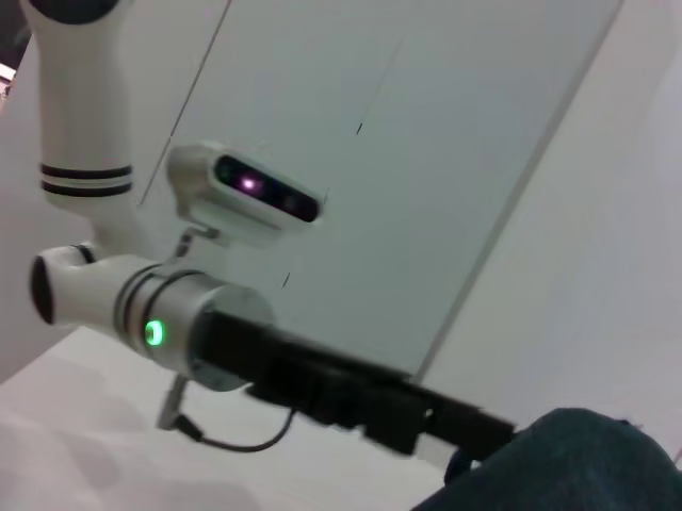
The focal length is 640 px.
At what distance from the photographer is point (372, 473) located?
685 mm

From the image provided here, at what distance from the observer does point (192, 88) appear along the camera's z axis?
122.3 centimetres

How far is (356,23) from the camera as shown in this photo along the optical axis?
1.183 meters

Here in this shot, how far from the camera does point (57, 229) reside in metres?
1.338

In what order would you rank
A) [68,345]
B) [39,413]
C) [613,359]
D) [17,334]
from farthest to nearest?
[17,334], [613,359], [68,345], [39,413]

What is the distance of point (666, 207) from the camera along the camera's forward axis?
2.586 feet

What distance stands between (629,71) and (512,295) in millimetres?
394

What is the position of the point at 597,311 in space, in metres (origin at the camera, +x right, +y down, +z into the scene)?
(0.320, 0.069, 0.835)

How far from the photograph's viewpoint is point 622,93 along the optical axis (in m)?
1.002

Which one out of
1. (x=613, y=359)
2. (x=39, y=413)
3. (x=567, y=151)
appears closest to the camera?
(x=39, y=413)

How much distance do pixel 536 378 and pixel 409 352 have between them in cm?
42.5

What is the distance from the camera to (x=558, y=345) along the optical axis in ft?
2.902

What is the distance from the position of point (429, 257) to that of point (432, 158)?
193 millimetres

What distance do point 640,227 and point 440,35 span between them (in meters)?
0.555

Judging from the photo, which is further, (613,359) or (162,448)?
(613,359)

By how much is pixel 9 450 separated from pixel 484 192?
3.210 feet

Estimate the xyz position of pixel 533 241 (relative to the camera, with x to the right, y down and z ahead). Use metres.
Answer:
(0.311, -0.028, 1.087)

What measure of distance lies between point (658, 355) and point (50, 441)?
1.952 ft

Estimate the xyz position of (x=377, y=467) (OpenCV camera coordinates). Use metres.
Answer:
(0.032, 0.229, 0.704)

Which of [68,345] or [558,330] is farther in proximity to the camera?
[558,330]

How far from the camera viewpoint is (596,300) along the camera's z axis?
848 millimetres

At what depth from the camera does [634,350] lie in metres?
0.739

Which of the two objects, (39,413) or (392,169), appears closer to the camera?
(39,413)
